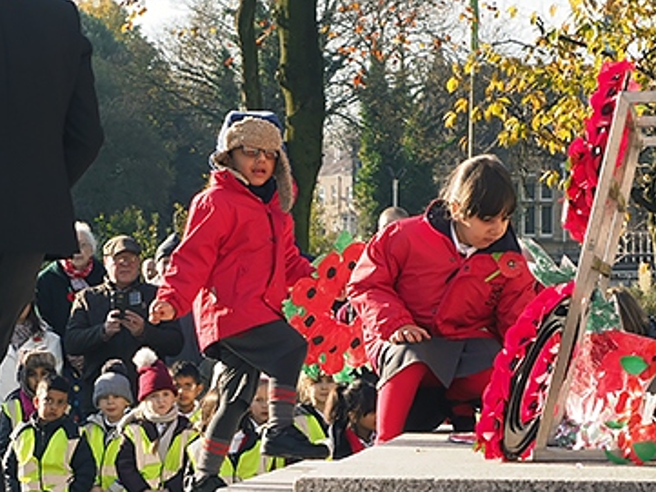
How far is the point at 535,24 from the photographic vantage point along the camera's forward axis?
22.1 meters

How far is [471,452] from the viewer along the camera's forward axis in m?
7.27

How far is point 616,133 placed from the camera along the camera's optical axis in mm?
6667

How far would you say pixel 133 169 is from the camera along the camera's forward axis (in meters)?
60.5

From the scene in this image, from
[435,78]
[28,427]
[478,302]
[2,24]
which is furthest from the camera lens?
[435,78]

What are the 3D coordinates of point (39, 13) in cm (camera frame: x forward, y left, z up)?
(651, 94, 76)

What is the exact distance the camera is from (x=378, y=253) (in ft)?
27.8

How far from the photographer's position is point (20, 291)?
6.55 metres

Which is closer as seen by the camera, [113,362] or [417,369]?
[417,369]

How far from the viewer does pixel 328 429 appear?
1115cm

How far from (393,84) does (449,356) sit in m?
42.6

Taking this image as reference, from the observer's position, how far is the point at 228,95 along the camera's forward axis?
53768mm

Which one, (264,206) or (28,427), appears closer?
(264,206)

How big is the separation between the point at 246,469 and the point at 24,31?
199 inches

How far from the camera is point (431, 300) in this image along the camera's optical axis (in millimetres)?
8421

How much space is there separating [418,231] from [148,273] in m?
7.87

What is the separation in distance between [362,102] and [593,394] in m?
43.1

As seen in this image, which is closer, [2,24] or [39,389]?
[2,24]

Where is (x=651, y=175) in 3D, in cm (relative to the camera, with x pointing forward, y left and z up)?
(2034, -329, 72)

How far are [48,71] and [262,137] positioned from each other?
297cm

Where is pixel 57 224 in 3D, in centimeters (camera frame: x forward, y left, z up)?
(652, 88, 7)

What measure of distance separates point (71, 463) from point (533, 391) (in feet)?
16.0

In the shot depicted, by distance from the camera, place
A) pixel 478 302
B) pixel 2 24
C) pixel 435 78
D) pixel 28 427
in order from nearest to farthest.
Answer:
1. pixel 2 24
2. pixel 478 302
3. pixel 28 427
4. pixel 435 78
